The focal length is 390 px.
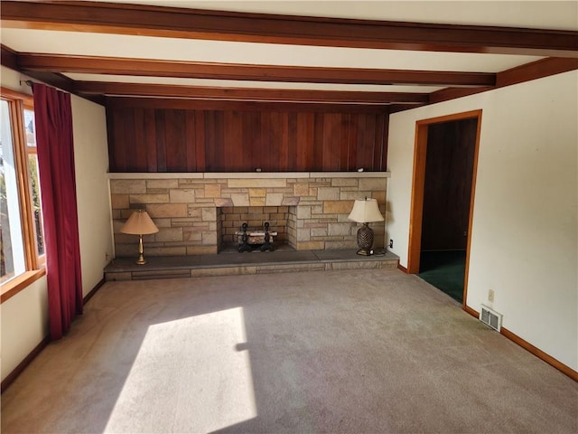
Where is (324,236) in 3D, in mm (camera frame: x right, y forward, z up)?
(536, 5785, -292)

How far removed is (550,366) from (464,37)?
2509 mm

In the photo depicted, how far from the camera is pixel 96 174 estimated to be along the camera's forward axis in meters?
4.59

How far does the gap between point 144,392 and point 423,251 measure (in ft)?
16.6

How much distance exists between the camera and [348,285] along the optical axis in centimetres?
474

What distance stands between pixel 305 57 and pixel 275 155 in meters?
2.69

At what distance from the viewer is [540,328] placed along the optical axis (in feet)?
10.1

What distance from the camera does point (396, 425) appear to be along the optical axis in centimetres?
231

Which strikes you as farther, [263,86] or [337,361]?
[263,86]

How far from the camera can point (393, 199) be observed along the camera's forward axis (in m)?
5.64

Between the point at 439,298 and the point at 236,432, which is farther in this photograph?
the point at 439,298

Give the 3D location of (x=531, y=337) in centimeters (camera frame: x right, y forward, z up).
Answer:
(200, 318, -99)

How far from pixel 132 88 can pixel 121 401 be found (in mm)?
3079

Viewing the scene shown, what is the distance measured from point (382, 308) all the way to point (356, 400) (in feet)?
5.33

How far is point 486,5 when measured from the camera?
189cm

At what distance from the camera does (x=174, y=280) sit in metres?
4.82

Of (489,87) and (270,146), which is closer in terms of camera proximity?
(489,87)

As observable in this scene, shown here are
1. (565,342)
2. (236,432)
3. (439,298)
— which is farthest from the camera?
(439,298)

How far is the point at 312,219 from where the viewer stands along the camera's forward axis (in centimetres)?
568

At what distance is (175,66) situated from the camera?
3.13 m

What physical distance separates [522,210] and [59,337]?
4.07m

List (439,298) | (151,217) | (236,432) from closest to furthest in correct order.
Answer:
1. (236,432)
2. (439,298)
3. (151,217)

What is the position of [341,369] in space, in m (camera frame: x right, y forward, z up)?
(0.40, 2.90, -1.15)
